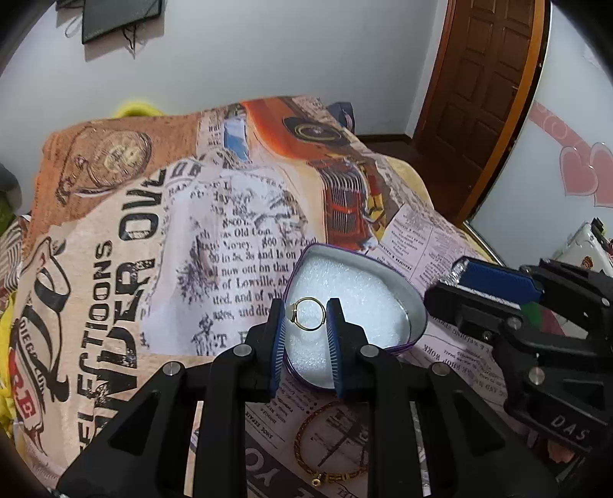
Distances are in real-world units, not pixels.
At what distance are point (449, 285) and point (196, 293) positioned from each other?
0.503 feet

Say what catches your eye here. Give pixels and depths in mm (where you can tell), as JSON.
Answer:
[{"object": "braided gold bracelet", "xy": [333, 471]}, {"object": "heart-shaped tin", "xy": [416, 310], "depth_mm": 148}, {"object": "thin gold ring", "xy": [307, 319]}]

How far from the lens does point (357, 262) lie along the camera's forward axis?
170mm

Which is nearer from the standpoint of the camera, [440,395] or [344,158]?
[440,395]

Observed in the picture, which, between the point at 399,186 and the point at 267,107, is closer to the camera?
the point at 399,186

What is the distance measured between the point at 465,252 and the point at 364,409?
7.85 inches

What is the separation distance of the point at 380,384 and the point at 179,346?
12.6 cm

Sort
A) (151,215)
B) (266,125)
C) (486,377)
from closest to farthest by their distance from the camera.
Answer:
(486,377)
(151,215)
(266,125)

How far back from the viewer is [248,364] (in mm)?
72

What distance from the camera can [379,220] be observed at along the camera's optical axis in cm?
24.5

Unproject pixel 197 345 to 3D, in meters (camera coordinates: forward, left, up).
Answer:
(0.135, 0.073, -0.065)

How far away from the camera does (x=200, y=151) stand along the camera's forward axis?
0.42m

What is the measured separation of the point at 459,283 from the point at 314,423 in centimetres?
12.4

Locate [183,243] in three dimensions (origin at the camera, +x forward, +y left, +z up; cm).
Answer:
(15.8, 9.1, 0.3)

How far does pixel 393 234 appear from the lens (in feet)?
0.74

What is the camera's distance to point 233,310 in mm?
157

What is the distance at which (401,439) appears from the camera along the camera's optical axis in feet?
0.13

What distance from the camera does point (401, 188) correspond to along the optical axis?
1.046 ft
